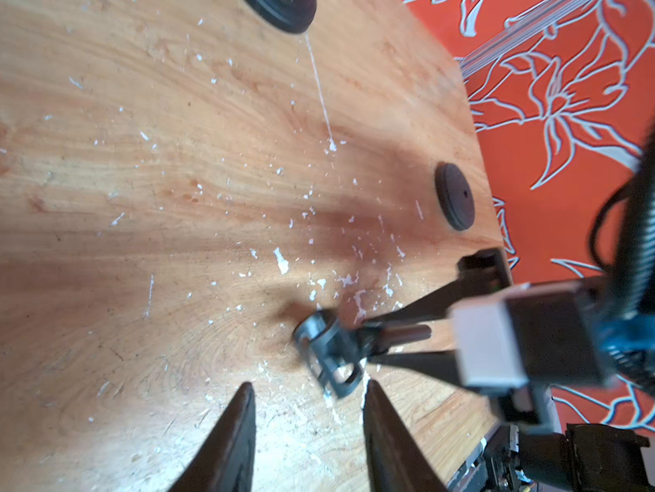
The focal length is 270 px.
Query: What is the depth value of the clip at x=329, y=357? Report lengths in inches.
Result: It's about 7.7 in away.
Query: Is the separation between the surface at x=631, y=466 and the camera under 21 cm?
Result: no
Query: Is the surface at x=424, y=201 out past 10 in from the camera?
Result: yes
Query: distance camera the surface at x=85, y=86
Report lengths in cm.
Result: Estimated at 14.4 cm.
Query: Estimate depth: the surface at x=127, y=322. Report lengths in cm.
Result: 13.9 cm, roughly.
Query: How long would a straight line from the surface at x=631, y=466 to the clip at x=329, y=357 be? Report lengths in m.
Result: 0.439 m or so.
